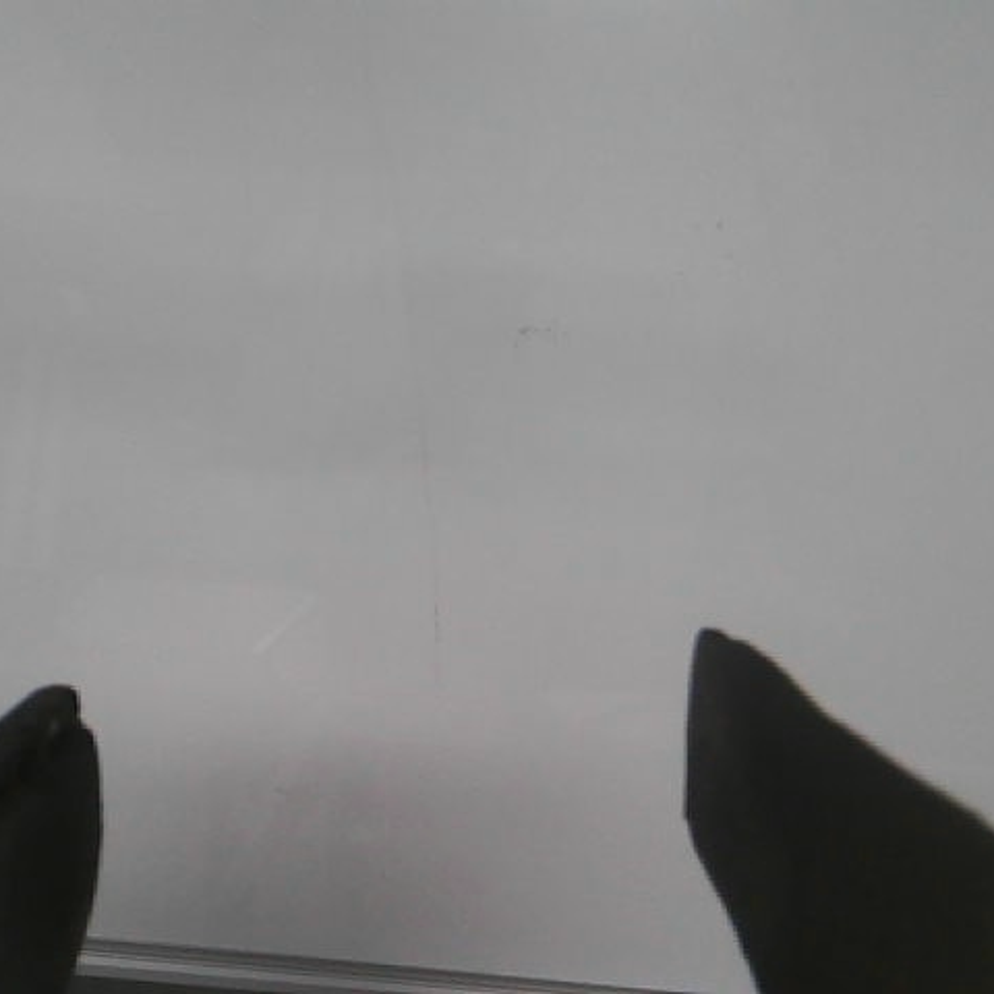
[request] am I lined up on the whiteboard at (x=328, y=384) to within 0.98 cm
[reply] no
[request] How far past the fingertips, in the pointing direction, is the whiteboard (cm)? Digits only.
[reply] 18.1
